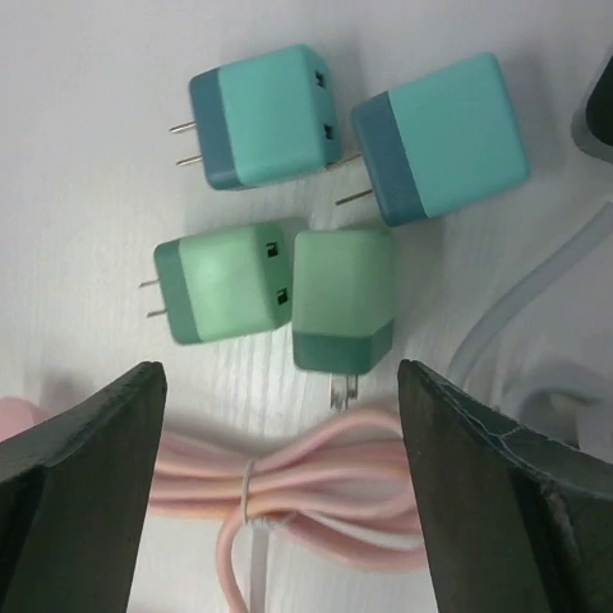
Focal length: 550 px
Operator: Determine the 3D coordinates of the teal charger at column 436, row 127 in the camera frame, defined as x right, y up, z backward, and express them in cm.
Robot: (4.5, 5.4, -16.4)
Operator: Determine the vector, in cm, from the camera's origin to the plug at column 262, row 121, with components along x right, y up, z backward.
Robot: (-0.7, 6.2, -18.4)
